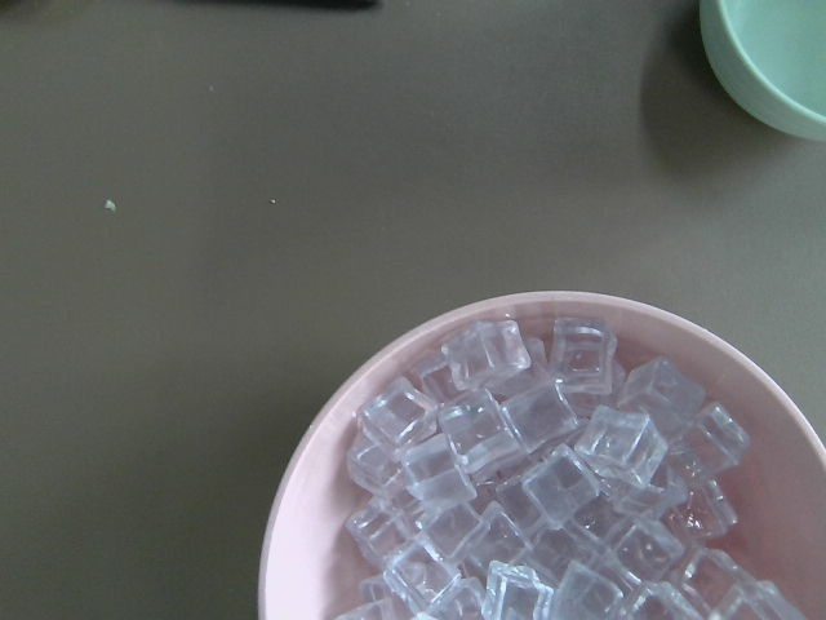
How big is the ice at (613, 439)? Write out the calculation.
Real size ≈ 3.0 cm
Endpoints: (588, 424), (657, 465)
Apparent size = √((657 - 588)² + (465 - 424)²) = 80 px
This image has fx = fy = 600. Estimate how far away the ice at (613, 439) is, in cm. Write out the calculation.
Depth = focal length × real size / apparent size = 600 × 3.0 / 80 = 22.5 cm
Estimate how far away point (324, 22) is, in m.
0.312
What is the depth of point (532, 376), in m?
0.235
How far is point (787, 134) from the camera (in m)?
0.305
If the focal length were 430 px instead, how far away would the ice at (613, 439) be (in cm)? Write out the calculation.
Depth = focal length × real size / apparent size = 430 × 3.0 / 80 = 16.1 cm
